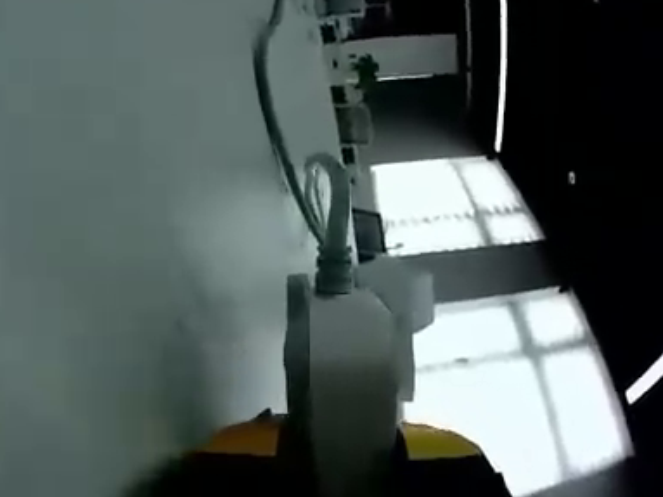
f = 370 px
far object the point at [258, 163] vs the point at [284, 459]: the point at [258, 163]
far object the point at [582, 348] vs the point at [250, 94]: the point at [582, 348]
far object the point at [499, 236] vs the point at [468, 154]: the point at [468, 154]
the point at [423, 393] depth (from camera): 2.49 meters
